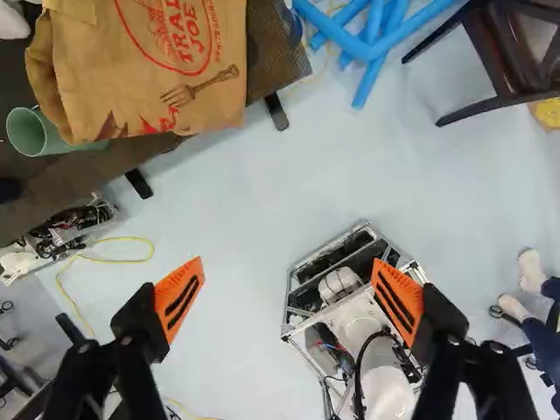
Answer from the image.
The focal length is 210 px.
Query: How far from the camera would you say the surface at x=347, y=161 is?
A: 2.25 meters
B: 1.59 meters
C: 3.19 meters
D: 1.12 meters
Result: D
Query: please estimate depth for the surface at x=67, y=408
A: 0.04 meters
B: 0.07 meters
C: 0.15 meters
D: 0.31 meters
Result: B
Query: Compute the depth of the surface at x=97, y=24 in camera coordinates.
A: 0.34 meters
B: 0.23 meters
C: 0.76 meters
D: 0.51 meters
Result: B
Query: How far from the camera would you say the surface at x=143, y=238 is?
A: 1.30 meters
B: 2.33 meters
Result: A
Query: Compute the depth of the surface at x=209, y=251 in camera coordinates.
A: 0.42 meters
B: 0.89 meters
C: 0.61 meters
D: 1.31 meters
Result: D
